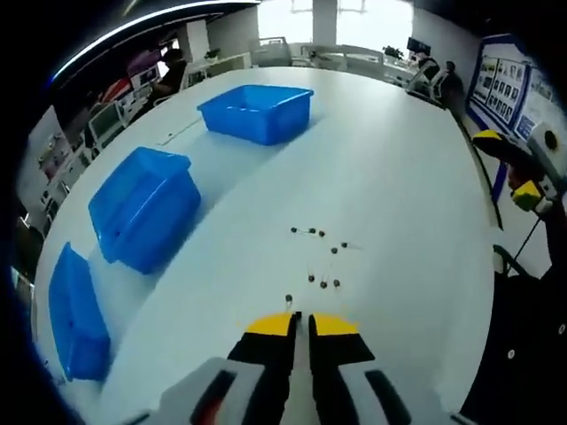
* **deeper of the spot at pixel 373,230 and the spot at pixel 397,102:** spot at pixel 397,102
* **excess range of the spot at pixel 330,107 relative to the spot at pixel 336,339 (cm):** 23
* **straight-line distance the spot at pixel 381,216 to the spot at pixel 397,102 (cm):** 43
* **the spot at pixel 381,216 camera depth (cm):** 17
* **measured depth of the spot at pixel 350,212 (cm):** 17
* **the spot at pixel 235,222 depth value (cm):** 17
